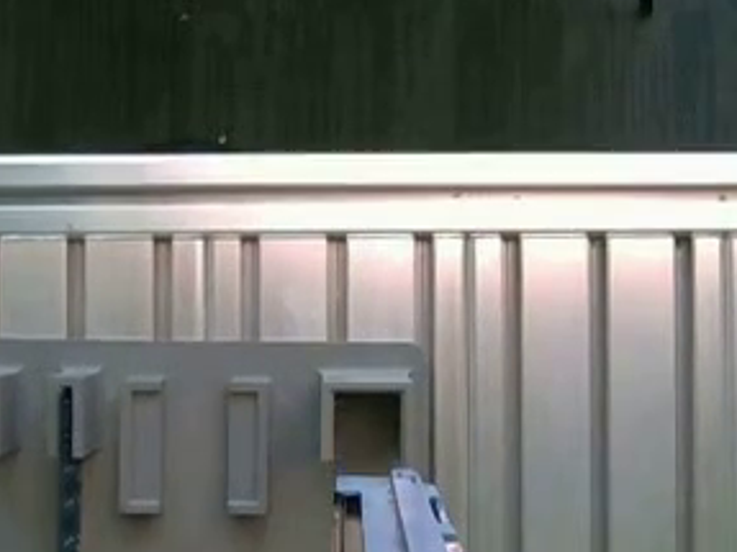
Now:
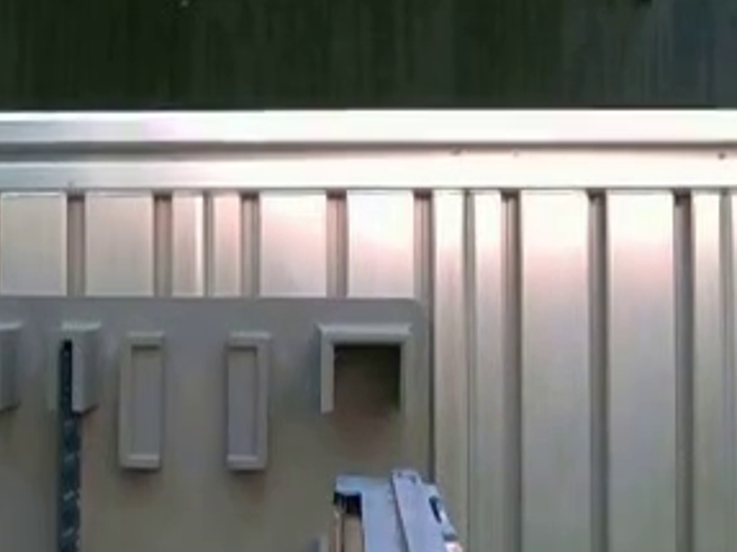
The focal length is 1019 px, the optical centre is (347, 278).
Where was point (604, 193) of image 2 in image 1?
[605, 236]
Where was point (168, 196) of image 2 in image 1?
[168, 239]
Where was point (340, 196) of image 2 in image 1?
[340, 239]
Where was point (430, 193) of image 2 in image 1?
[430, 237]
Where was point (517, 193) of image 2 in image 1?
[518, 236]
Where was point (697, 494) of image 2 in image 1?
[697, 536]
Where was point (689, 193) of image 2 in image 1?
[690, 236]
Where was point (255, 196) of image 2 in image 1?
[255, 239]
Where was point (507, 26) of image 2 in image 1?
[507, 41]
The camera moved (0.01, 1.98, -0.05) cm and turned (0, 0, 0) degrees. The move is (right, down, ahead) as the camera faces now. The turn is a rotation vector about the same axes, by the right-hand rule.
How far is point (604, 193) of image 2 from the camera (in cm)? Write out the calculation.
In image 1: (605, 236)
Lens distortion: small
Without the rotation = (605, 236) rotated by (0, 0, 0) degrees = (605, 236)
Shift in y = 236 − 193 = 43 px
Pixels from centre = 236 − 278 = -42 px
Depth = (focal length × move down − pixels from centre × move ahead) / shift = (1019 × 1.98 − (-42) × (-0.05)) / 43 = (2017.62 − 2.1) / 43 = 2015.52 / 43 = 46.9 cm
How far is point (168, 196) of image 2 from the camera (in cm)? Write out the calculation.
In image 1: (168, 239)
Lens distortion: small
Without the rotation = (168, 239) rotated by (0, 0, 0) degrees = (168, 239)
Shift in y = 239 − 196 = 43 px
Pixels from centre = 239 − 278 = -39 px
Depth = (focal length × move down − pixels from centre × move ahead) / shift = (1019 × 1.98 − (-39) × (-0.05)) / 43 = (2017.62 − 1.95) / 43 = 2015.67 / 43 = 46.9 cm
